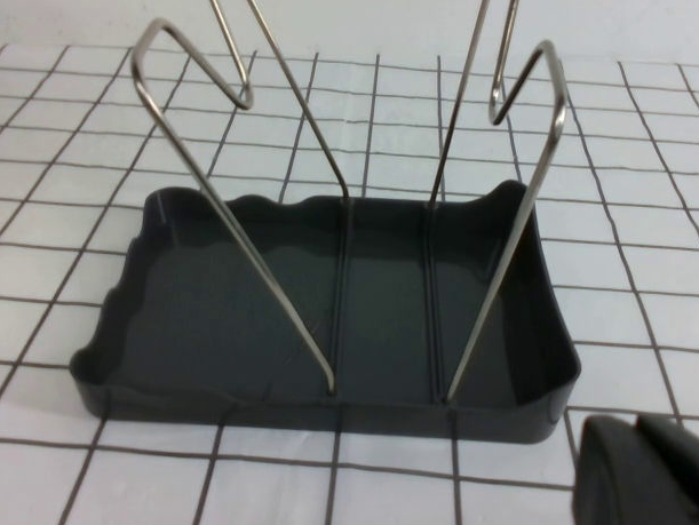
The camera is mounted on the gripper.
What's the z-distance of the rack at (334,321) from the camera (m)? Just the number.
0.351
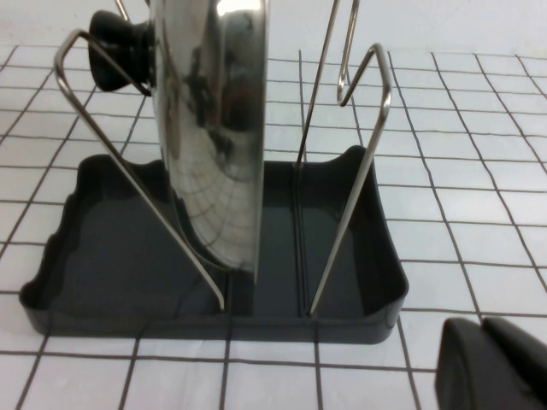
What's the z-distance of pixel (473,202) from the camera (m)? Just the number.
0.413
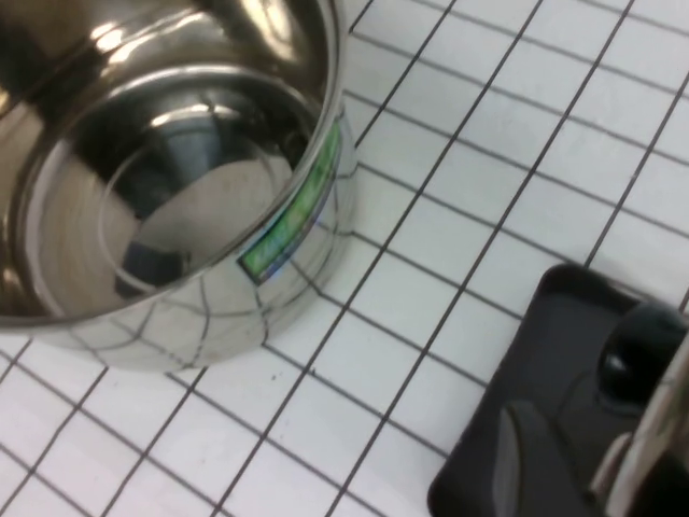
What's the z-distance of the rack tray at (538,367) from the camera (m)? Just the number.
0.329
